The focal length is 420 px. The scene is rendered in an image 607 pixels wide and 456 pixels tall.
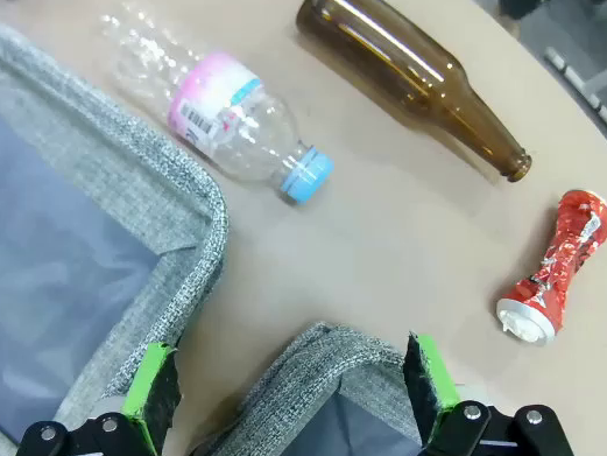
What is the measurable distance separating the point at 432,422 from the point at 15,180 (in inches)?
10.69

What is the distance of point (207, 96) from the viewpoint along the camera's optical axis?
0.218 metres

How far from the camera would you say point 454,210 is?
296 millimetres

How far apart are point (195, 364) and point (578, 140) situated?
1.254 ft

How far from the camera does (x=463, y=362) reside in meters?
0.280

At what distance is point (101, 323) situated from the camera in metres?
0.228

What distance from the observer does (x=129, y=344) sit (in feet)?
0.735

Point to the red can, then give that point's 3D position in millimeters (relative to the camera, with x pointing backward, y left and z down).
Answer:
(550,265), at (-265, -177, 26)

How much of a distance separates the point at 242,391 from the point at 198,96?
17.7 cm

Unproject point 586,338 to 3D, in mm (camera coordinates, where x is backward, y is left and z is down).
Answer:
(-307, -254, 96)

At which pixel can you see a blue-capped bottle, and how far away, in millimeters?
[220, 112], 221 millimeters

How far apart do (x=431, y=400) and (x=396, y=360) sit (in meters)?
0.074

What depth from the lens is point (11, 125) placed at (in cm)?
23.2

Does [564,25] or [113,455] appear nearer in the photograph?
[113,455]

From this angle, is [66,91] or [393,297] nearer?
[66,91]

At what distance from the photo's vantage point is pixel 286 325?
25.9 centimetres

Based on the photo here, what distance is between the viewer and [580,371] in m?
0.302

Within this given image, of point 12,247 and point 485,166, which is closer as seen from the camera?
point 12,247

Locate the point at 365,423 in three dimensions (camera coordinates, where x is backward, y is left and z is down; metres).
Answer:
(-0.245, -0.040, 0.123)
